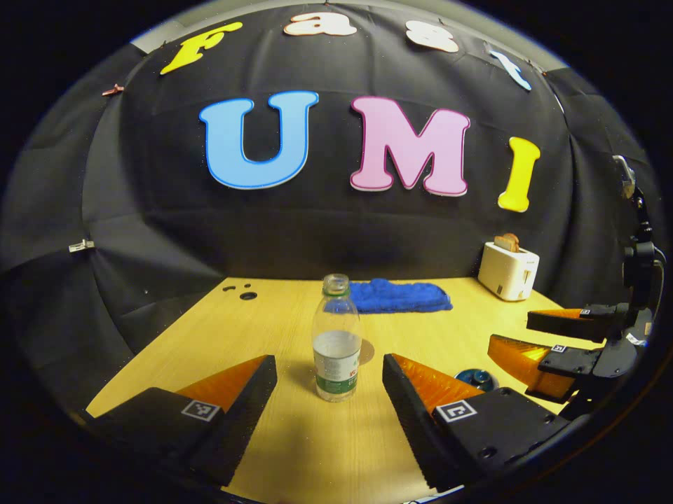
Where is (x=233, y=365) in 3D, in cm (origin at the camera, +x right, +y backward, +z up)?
(-19.1, -33.7, -24.1)

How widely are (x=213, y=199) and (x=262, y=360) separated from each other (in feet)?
1.89

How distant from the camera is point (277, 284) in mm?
689

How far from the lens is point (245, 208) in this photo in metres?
0.58

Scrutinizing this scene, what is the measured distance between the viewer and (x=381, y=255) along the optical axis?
667mm

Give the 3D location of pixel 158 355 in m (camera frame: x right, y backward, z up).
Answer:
(-0.367, -0.307, -0.246)

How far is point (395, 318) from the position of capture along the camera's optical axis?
522mm

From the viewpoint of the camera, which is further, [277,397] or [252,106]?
[252,106]

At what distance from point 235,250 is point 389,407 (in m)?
0.61

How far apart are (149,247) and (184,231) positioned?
14.5 cm

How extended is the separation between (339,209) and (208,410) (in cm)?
58.0

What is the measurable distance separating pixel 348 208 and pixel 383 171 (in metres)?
0.15

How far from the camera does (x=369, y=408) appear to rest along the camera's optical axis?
0.855ft

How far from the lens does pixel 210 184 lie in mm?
535

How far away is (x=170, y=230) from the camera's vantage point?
57.0cm

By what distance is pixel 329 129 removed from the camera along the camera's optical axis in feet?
1.67

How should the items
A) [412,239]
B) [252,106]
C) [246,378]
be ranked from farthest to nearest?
[412,239]
[252,106]
[246,378]

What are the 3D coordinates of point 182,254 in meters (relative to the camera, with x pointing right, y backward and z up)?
(-0.501, -0.609, -0.007)

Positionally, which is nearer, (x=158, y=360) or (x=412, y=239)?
(x=158, y=360)

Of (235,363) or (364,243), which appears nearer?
(235,363)

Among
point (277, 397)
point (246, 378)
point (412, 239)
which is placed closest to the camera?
point (246, 378)

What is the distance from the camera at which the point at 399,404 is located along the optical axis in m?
0.10

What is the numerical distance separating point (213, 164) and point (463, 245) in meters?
0.82
